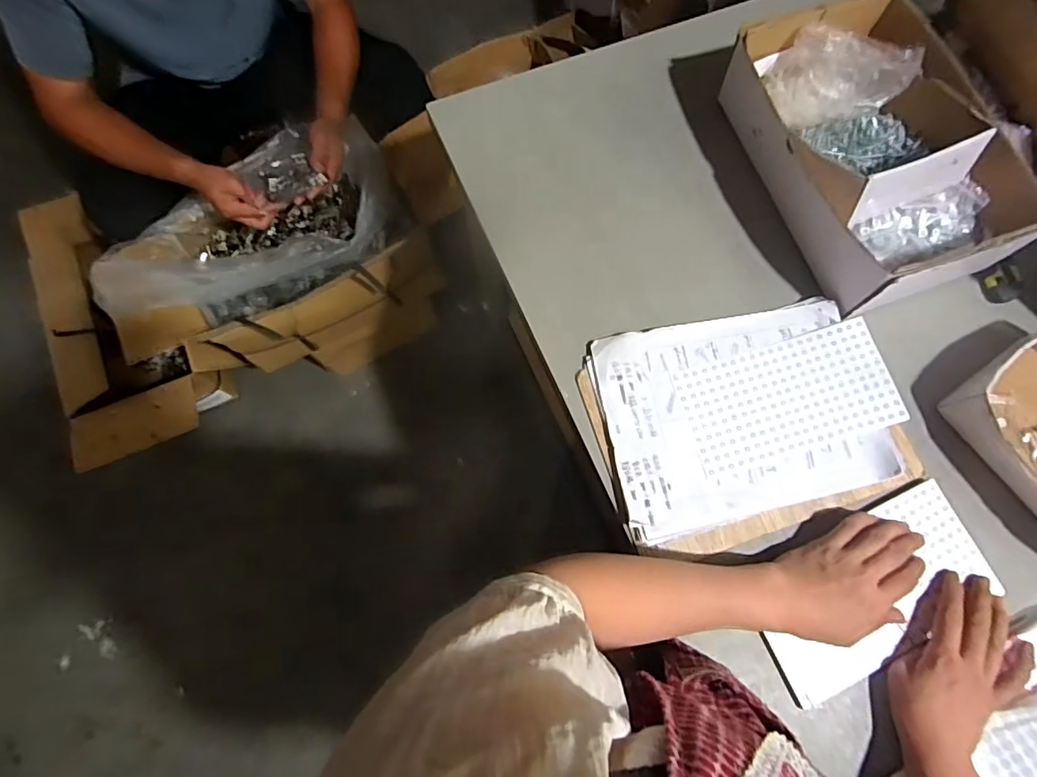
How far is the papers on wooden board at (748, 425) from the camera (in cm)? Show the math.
Edge pixels: (605, 464), (888, 369)
True span ≈ 32.6 cm
Span in the image = √((888 - 605)² + (464 - 369)²) = 299 px
Focal length ≈ 530 px
Depth = focal length × true span / span in the image = 530 × 32.6 / 299 = 57.8 cm
